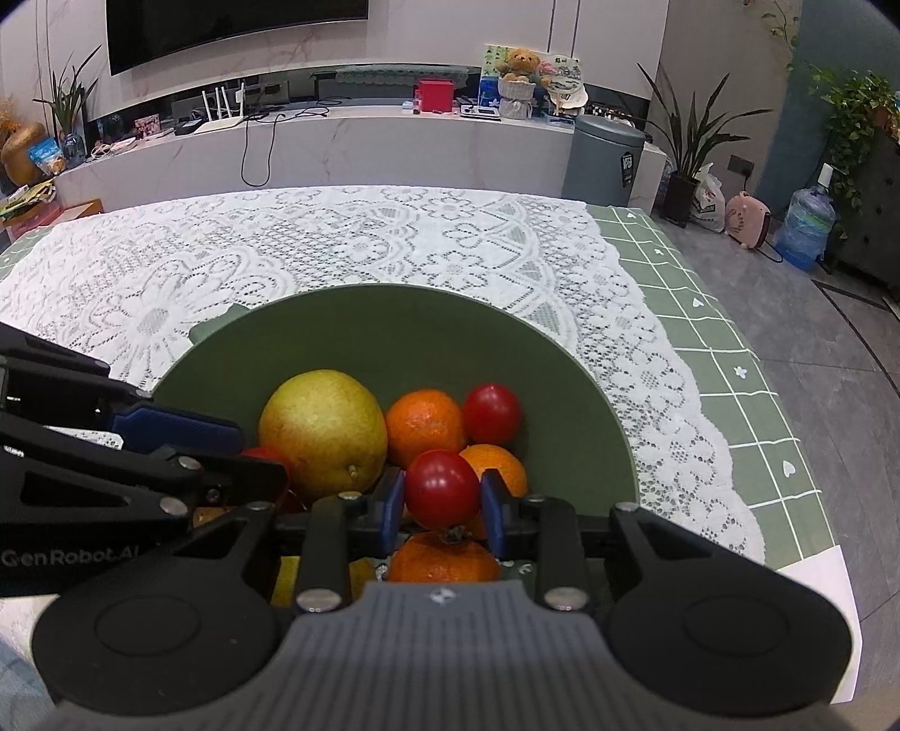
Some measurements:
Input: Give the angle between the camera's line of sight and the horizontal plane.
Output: 45°
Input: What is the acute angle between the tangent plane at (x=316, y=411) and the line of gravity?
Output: 80°
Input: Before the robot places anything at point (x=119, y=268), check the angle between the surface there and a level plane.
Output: 0°
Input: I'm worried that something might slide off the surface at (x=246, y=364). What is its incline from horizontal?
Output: 71°
